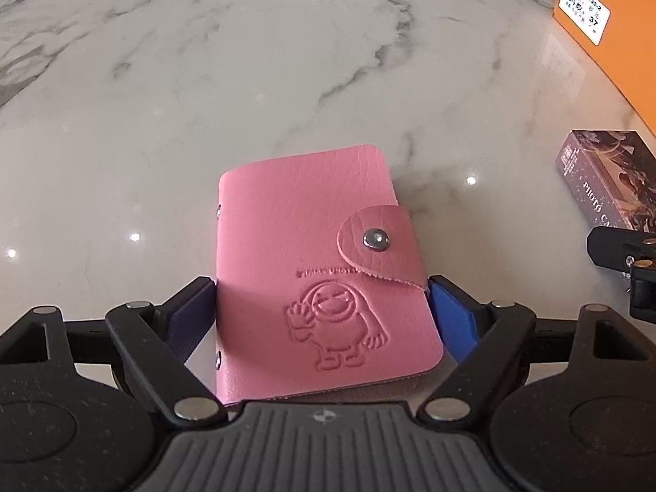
Say the depth of the card wallet. I need it in centimetres. Roughly is fine.
13
the card wallet broader than 3 centimetres
Answer yes or no.
Yes
